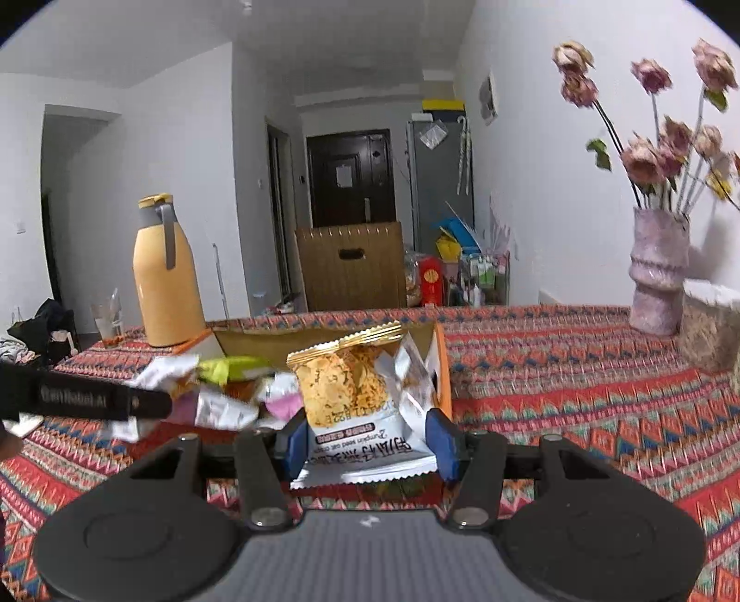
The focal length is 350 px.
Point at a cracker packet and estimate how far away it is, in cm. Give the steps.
Location: (368, 400)
Opposite edges: (353, 334), (366, 482)
Apparent size = sqrt((366 - 353)^2 + (482 - 334)^2) = 149 px
Actual size ≈ 6.1 cm
Depth = focal length * actual size / apparent size = 350 * 6.1 / 149 = 14.3 cm
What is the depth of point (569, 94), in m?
0.404
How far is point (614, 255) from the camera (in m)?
0.810
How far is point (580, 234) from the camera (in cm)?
101.9
